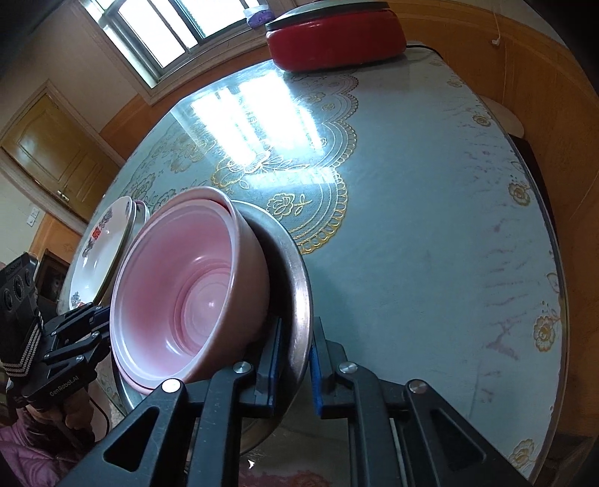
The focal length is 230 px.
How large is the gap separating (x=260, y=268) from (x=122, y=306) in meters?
0.118

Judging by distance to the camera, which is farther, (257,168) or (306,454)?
(257,168)

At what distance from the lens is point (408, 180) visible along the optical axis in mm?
176

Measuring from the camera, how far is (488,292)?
0.376 ft

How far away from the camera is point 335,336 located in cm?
14.5

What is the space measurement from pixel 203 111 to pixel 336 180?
0.503m

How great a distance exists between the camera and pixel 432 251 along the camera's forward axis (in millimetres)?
143

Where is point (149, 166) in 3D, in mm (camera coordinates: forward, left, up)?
(440, 349, 230)

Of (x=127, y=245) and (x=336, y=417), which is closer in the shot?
(x=336, y=417)

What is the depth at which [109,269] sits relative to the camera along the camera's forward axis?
0.201 metres

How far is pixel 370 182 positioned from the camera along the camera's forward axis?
0.189 meters

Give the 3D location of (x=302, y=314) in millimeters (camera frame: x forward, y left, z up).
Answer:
(99, -3, -23)

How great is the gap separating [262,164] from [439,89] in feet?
0.975

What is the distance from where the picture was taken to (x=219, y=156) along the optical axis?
30.8 cm

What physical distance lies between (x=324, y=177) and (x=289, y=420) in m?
0.207

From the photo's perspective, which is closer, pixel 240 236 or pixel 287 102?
pixel 240 236

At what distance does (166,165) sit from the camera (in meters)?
0.387
